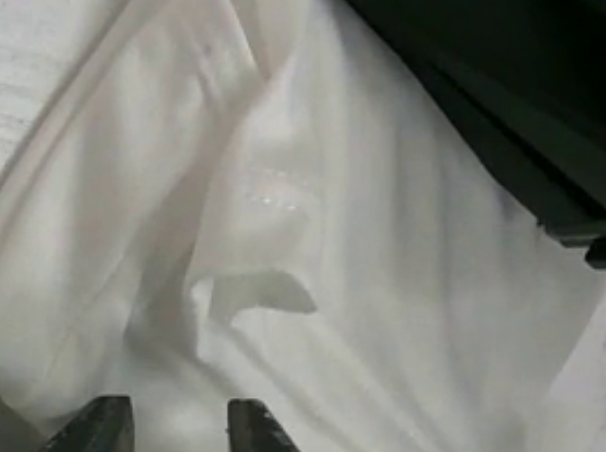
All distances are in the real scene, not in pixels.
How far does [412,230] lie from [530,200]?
0.028 metres

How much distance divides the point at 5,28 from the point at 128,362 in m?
0.057

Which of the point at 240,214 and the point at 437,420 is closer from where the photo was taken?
the point at 240,214

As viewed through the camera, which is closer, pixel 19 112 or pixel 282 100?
pixel 19 112

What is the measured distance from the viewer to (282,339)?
180 mm

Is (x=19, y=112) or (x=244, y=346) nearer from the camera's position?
(x=19, y=112)

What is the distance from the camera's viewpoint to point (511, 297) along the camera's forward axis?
0.884 feet

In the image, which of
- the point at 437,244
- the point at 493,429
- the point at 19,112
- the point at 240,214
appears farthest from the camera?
the point at 493,429

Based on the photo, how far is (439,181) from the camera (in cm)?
22.8

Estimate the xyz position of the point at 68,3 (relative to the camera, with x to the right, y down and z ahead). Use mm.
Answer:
(-37, -35, 142)

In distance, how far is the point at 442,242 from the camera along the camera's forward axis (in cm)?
23.2

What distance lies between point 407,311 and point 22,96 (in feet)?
0.384

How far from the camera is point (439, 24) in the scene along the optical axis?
6.95 inches

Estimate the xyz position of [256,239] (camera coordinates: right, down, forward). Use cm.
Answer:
(-0.8, 0.3, 16.2)

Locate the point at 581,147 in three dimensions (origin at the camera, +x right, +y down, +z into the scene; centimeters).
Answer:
(5.0, -1.4, 17.3)

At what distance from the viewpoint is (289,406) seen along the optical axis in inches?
7.20

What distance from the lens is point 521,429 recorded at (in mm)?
284

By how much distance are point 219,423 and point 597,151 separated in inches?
3.33

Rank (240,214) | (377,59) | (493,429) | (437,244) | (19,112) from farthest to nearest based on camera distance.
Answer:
1. (493,429)
2. (437,244)
3. (377,59)
4. (240,214)
5. (19,112)

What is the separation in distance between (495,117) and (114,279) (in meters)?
0.084

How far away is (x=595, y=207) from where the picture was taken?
0.193m

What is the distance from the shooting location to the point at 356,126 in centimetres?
19.7

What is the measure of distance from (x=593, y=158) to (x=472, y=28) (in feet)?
0.107
